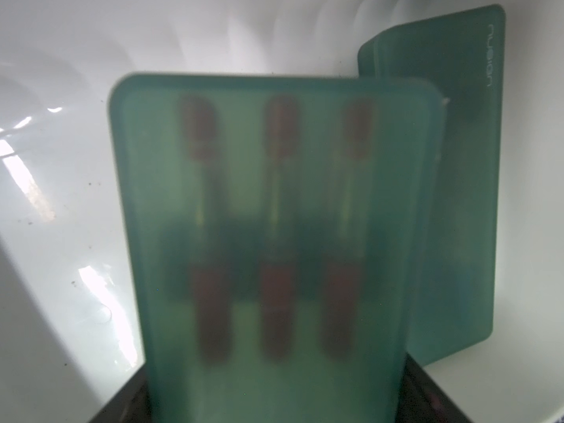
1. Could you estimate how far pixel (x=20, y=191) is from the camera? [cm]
Roughly 12.4 cm from the viewpoint.
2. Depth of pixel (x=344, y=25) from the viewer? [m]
Depth: 0.131 m.
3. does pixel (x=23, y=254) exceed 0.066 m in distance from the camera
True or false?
True.
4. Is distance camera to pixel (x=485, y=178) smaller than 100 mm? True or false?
False.
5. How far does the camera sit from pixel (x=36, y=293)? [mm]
141 mm or so.
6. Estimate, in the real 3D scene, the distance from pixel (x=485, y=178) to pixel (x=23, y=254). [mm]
245 mm
